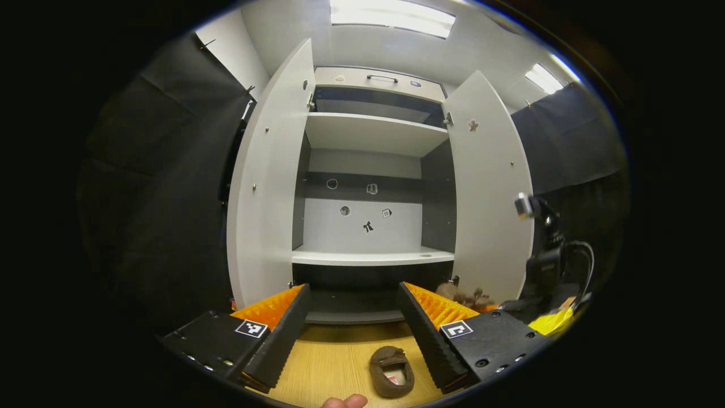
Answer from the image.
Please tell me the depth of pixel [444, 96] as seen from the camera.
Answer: about 59.5 centimetres
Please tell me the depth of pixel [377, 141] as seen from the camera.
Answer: about 67.8 centimetres
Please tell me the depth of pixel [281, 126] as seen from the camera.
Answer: about 30.5 centimetres
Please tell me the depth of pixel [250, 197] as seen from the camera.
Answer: about 21.1 centimetres
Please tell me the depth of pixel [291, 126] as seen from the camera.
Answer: about 37.2 centimetres
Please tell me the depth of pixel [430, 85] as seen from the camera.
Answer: about 59.6 centimetres
